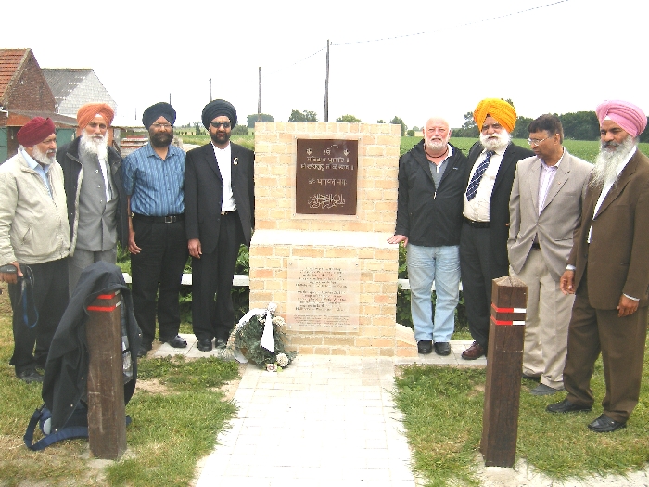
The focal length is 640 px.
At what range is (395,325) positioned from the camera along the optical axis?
574 cm

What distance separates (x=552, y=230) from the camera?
4793mm

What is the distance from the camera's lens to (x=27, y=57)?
2623 cm

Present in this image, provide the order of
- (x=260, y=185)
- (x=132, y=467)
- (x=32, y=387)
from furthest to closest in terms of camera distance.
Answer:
1. (x=260, y=185)
2. (x=32, y=387)
3. (x=132, y=467)

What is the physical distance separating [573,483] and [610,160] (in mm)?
2008

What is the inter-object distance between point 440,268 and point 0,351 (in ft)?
12.9

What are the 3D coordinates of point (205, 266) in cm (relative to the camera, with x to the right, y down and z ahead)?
(-106, 21, 568)

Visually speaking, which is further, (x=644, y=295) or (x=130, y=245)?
(x=130, y=245)

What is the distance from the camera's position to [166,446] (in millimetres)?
3900

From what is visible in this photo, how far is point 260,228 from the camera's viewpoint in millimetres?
5750

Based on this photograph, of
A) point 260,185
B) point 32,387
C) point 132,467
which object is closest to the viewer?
point 132,467

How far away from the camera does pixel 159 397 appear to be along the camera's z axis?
461 centimetres

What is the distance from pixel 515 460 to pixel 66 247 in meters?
3.57

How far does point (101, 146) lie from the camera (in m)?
5.23

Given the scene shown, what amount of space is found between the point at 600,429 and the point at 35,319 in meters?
4.07

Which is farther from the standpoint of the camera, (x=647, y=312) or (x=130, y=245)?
(x=130, y=245)

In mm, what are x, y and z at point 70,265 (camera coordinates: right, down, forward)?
(-2072, 182, 5223)

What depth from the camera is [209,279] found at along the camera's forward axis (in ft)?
18.8

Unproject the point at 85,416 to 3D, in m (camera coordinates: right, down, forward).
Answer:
(-1.52, 1.10, 4.06)

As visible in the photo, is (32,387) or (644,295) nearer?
(644,295)

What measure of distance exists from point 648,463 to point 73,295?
139 inches

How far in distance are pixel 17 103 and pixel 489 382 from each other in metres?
27.1

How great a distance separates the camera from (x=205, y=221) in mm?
5543
